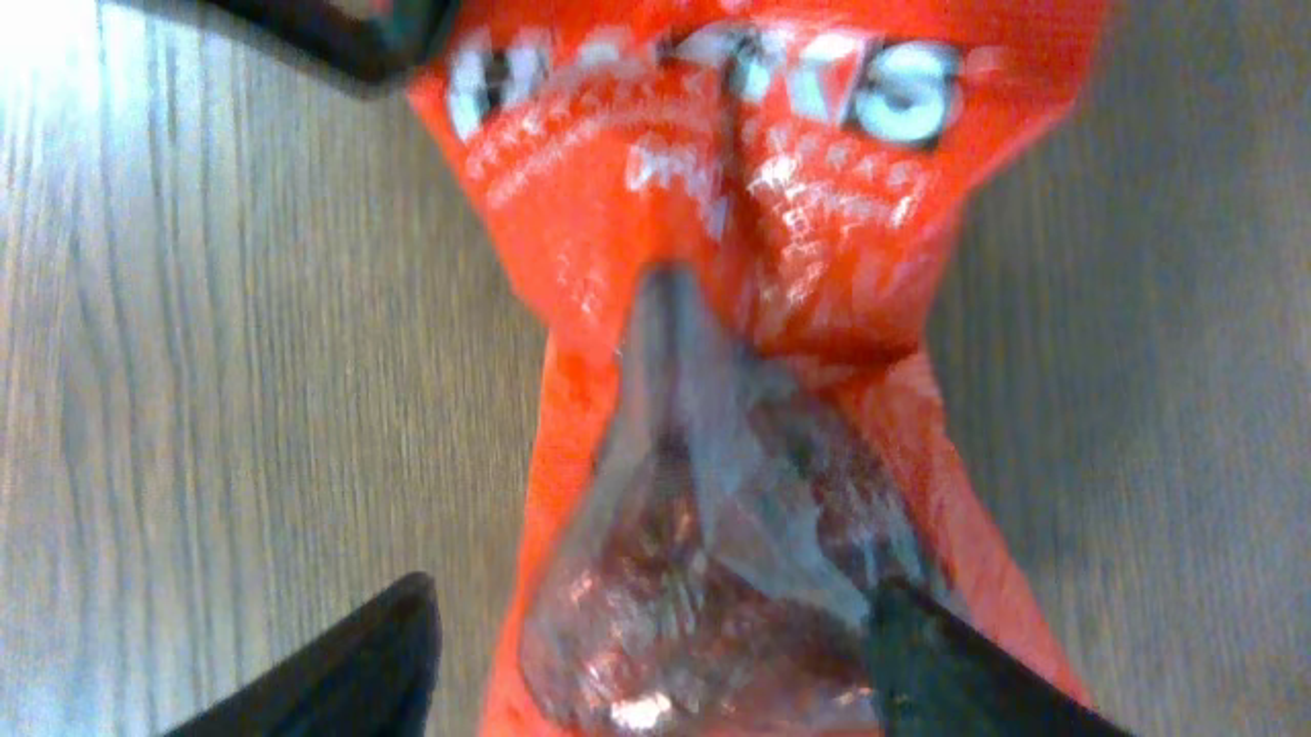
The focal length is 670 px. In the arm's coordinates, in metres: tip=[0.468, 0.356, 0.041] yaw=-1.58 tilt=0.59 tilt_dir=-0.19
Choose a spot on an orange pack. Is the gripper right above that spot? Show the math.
Orange pack: at (722, 154)
Spot straight below the gripper: (622, 563)
Gap right in the picture ~ 0.010 m
Gap up in the picture ~ 0.068 m
Picture right, in the arm's axes = (cos(yaw), sin(yaw)) = (cos(-1.58), sin(-1.58)) = (-0.009, -1.000)
Picture up, in the arm's axes = (-sin(yaw), cos(yaw)) = (1.000, -0.009)
Move = gap right * picture right + gap up * picture up = 0.010 * (-0.009, -1.000) + 0.068 * (1.000, -0.009) = (0.068, -0.011) m
Target = tip + move = (0.468, 0.356) + (0.068, -0.011) = (0.536, 0.345) m
Length of the move = sqrt(0.068**2 + (-0.011)**2) = 0.069 m
Lined up (within 0.02 m)? 0.069 >= 0.02, so no
